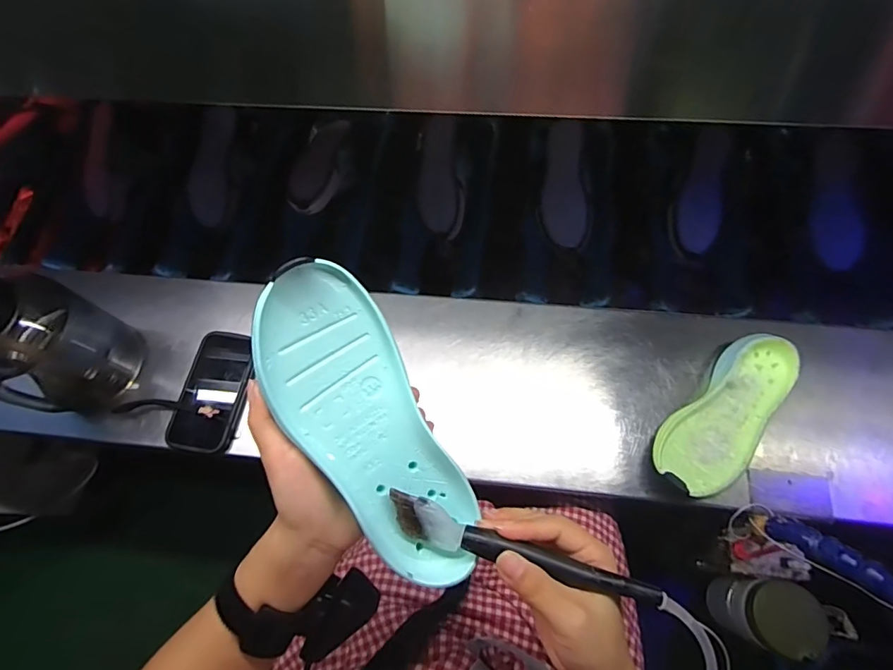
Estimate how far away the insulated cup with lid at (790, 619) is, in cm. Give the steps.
Opposite edges: (728, 576), (854, 638)
Actual span ≈ 16.5 cm
Apparent span = √((854 − 728)² + (638 − 576)²) = 140 px
Focal length ≈ 470 px
Depth = focal length × actual span ÷ apparent span = 470 × 16.5 ÷ 140 = 55.4 cm
